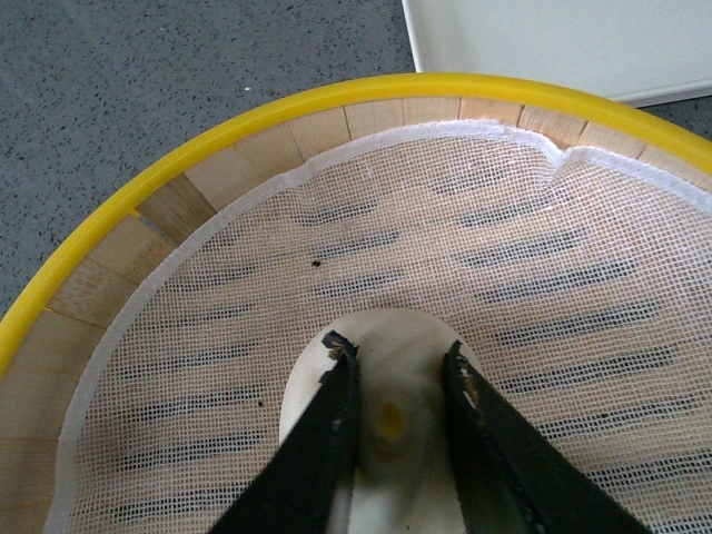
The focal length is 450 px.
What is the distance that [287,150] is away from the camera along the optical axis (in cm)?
14.4

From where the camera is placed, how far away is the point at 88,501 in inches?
4.87

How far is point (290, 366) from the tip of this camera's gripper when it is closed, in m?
0.049

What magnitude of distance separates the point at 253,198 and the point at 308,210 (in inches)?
0.76

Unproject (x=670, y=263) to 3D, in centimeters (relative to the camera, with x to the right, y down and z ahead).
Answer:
(8.9, -0.3, 12.5)

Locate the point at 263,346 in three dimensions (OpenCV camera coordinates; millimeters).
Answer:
(-30, 24, 144)

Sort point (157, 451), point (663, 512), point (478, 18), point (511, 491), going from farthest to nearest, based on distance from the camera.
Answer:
point (478, 18)
point (157, 451)
point (663, 512)
point (511, 491)

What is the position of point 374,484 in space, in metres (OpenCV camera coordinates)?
(0.003, 0.038, 0.080)

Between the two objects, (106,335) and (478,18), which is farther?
(478,18)

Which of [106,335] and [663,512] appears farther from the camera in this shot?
[106,335]

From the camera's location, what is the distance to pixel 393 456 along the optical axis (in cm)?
8.1

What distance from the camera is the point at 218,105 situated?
0.732ft

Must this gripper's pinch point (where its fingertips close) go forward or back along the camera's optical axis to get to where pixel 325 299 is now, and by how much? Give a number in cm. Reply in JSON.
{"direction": "forward", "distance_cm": 4.6}

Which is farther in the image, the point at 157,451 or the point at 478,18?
the point at 478,18

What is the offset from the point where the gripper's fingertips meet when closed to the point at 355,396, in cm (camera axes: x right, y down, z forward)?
(-0.9, 0.0, -2.5)

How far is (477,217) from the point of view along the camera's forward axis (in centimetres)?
14.8

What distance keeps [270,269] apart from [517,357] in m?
0.084

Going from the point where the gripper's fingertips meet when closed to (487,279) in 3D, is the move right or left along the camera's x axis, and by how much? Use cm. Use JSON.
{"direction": "right", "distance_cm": 3.3}

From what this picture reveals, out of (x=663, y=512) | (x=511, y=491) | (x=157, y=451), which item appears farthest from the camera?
(x=157, y=451)

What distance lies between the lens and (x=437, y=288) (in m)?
0.144

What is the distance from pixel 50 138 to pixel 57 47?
0.074m

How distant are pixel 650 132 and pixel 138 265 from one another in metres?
0.156

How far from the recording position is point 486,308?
0.139 meters

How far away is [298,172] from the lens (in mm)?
150

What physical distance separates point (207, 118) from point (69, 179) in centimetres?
7.9

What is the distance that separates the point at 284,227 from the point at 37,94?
0.211 meters

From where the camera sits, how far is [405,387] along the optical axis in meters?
0.086
